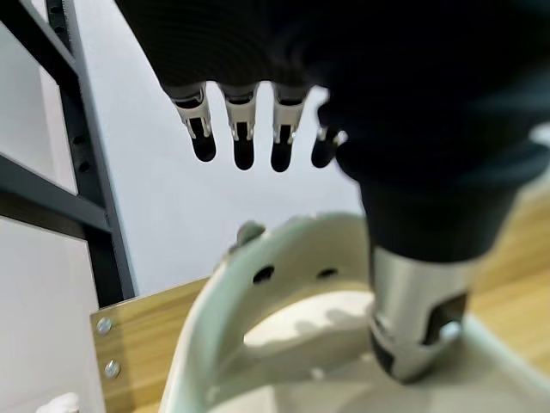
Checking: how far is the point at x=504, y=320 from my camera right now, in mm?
170 mm
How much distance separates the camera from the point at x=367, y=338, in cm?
15.6 cm
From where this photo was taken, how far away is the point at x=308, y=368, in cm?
15.4 cm
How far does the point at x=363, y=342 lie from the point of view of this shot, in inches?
6.1 in
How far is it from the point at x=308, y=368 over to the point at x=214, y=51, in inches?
6.2 in
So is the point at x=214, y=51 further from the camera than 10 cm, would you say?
Nope
